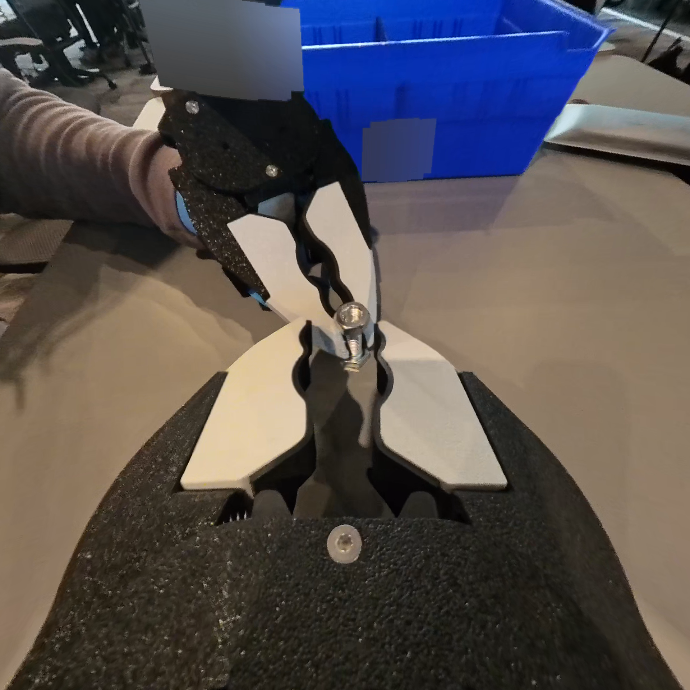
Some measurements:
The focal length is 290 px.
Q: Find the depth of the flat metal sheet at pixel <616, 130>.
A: Its depth is about 30 centimeters.
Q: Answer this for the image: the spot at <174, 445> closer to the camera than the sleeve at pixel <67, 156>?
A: yes
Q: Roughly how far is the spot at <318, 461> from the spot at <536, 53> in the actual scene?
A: approx 31 centimeters
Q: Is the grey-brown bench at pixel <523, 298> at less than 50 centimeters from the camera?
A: yes
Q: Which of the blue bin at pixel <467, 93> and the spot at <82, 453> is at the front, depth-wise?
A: That's the spot at <82, 453>.
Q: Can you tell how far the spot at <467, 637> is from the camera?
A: Estimated at 4 centimeters.
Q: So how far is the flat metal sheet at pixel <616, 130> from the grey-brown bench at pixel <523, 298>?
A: Looks like 26 centimeters.
